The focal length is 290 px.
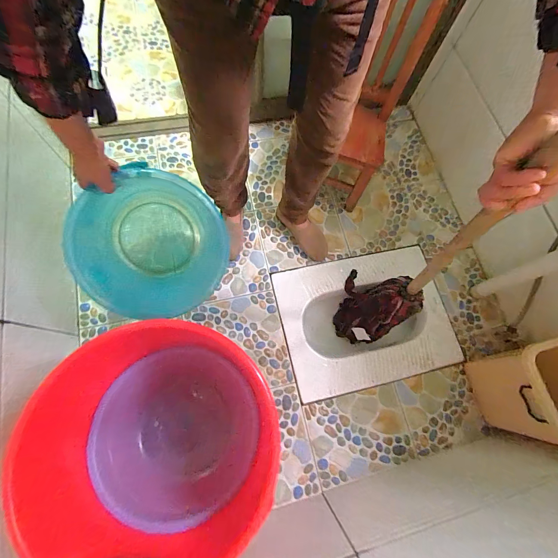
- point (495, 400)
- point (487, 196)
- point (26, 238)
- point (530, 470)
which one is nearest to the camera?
point (487, 196)

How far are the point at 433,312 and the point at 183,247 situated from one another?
88.2 centimetres

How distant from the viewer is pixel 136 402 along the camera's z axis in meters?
0.649

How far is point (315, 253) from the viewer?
992 mm

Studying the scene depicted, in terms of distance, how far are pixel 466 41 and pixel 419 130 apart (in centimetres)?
31.9

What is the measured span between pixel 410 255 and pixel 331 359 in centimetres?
47.9

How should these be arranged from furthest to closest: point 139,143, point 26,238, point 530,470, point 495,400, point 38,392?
point 139,143 > point 495,400 > point 530,470 > point 26,238 > point 38,392

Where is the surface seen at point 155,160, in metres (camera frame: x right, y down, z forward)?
(-0.436, -0.417, 1.018)

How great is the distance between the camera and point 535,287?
34.57 inches

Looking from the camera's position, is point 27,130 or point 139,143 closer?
point 27,130

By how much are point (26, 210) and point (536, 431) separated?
1.448 metres

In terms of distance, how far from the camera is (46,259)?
0.743 metres

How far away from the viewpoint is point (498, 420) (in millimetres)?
877

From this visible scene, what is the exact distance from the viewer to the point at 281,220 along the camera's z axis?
98.7 cm

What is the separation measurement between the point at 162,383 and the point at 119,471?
184 mm

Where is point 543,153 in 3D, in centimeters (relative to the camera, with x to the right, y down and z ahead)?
(27.5, -13.0, 29.9)

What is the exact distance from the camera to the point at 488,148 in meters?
1.023

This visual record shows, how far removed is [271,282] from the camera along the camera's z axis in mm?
949

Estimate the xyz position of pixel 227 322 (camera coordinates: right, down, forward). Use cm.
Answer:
(-15.9, 13.5, 89.1)

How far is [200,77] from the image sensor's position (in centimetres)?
50.2

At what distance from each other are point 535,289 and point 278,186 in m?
0.887

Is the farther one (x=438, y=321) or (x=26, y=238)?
(x=438, y=321)
